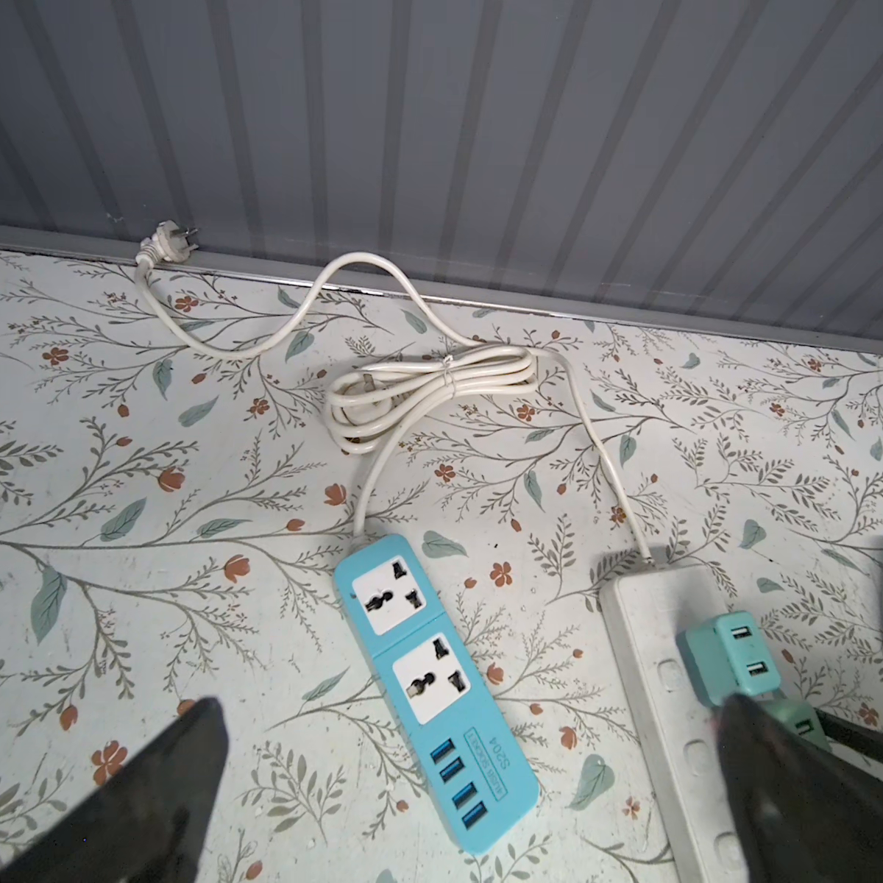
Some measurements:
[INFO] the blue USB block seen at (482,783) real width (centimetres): 4.9
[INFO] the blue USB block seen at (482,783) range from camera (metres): 0.258
